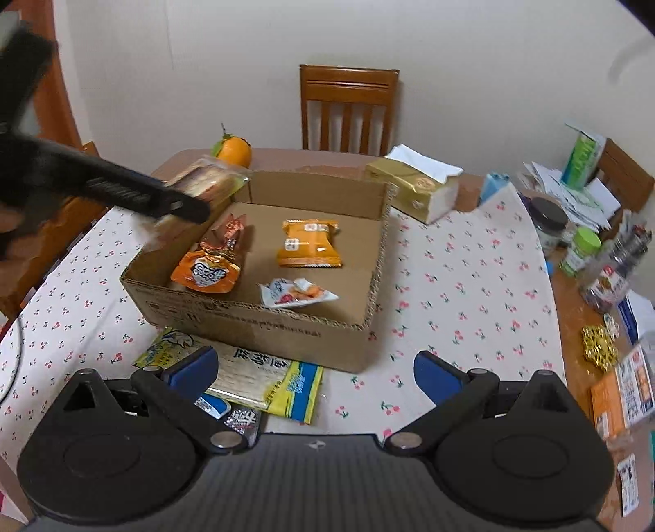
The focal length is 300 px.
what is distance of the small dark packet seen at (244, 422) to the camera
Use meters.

0.238 meters.

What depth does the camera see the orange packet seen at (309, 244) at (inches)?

14.0 inches.

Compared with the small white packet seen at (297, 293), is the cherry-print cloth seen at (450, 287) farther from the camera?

Yes.

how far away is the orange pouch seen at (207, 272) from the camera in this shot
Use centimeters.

34.6 centimeters.

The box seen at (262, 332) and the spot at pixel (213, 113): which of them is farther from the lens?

The spot at pixel (213, 113).

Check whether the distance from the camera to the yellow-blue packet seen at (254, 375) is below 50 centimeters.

Yes.

